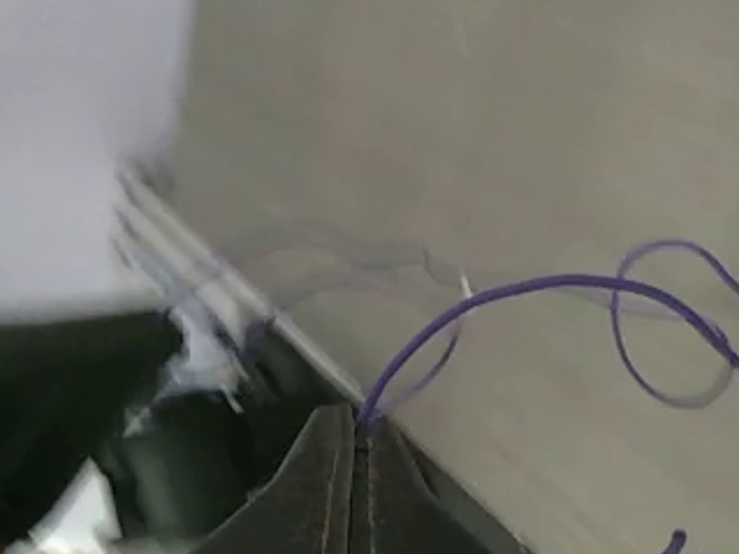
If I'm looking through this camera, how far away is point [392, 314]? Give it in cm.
50.4

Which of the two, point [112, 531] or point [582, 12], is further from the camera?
point [112, 531]

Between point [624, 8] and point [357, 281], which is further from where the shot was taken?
point [357, 281]

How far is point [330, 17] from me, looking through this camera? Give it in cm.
50.9

